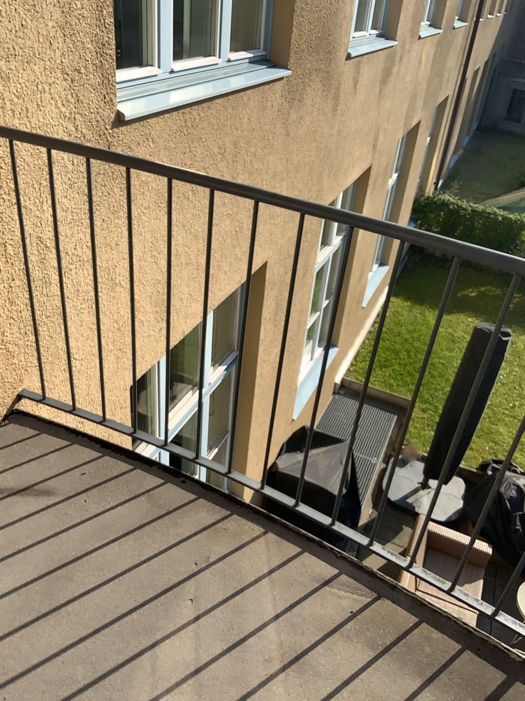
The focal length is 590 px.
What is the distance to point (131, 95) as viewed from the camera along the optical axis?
8.09 feet

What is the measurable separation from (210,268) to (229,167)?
2.14ft

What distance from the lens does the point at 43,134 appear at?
6.28ft

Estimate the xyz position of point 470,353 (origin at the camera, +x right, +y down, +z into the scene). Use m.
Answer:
(0.49, 0.01, 1.40)

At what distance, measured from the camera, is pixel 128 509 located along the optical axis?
1.86 meters

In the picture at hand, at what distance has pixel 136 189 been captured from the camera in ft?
8.87

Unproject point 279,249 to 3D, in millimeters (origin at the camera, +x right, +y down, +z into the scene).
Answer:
(115, -745, 4398)

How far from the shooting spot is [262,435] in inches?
70.7

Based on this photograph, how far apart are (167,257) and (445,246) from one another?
4.80ft

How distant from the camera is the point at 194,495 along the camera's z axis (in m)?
1.93

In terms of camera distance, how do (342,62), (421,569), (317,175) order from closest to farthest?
(421,569) → (342,62) → (317,175)

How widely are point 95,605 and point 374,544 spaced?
818mm

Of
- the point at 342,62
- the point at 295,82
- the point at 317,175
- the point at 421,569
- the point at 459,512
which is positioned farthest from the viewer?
the point at 317,175

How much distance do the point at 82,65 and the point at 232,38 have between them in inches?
65.5

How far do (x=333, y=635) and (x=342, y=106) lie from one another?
14.0 feet

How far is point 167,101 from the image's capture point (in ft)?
8.45

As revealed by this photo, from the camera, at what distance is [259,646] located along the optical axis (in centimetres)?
152

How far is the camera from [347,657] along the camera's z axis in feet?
5.01

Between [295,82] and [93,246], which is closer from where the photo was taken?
[93,246]

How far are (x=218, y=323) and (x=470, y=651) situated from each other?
3.62 metres

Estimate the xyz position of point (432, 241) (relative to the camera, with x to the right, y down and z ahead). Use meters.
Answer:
(0.37, -0.24, 1.28)

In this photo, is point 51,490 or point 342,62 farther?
point 342,62

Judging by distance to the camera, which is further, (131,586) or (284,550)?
(284,550)
